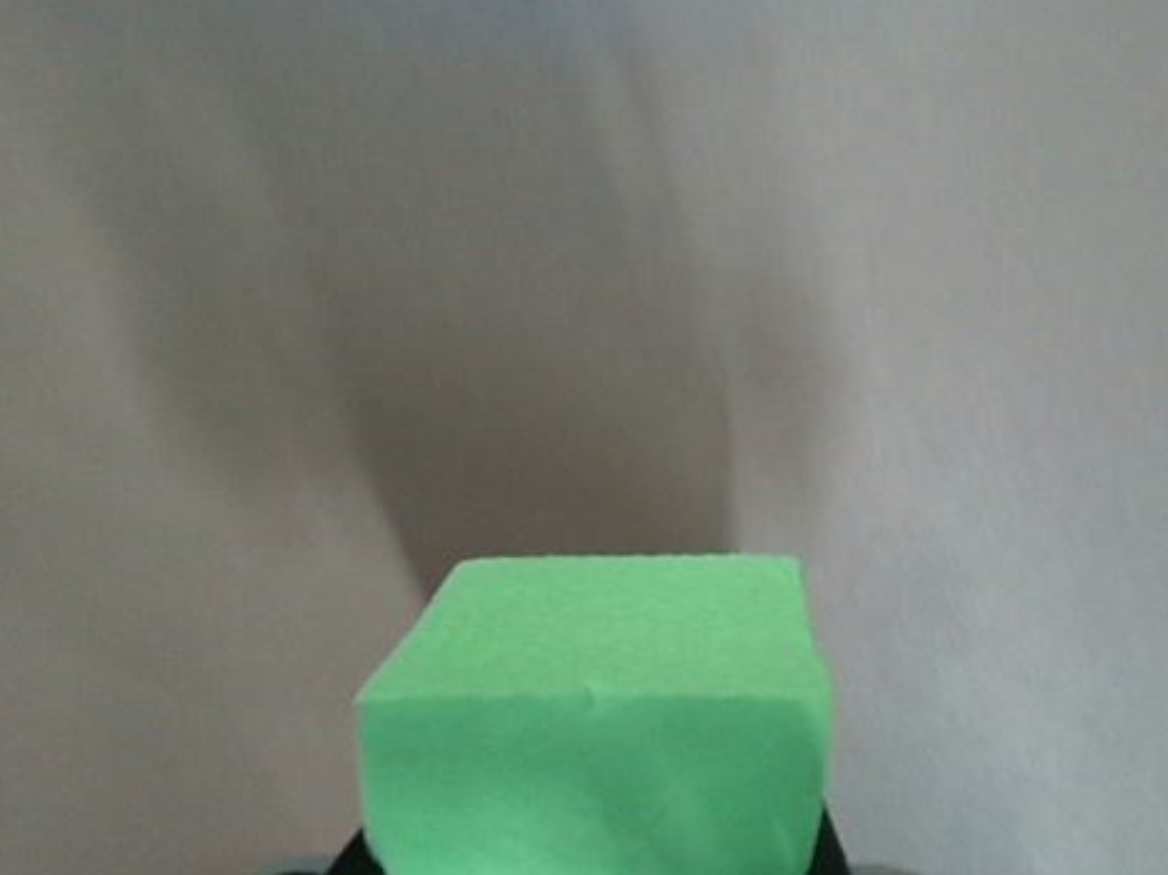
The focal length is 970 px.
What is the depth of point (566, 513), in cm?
20.9
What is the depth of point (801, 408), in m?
0.20
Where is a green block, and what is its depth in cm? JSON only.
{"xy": [594, 731], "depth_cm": 11.7}
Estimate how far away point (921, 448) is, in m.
0.20
